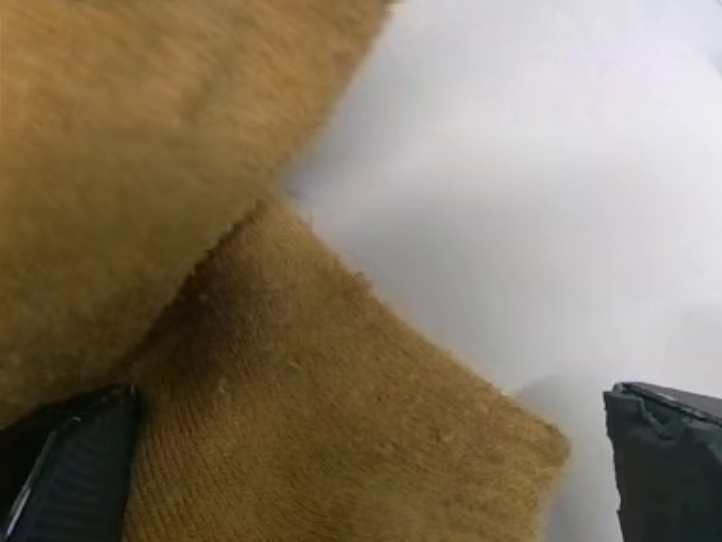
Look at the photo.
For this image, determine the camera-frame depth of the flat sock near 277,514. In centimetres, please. 9 cm
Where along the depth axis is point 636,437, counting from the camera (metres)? 0.09 m
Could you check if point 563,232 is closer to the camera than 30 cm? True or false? true
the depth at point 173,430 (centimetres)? 9 cm
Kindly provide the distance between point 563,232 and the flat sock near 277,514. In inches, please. 3 in
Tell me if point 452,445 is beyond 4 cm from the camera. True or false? true
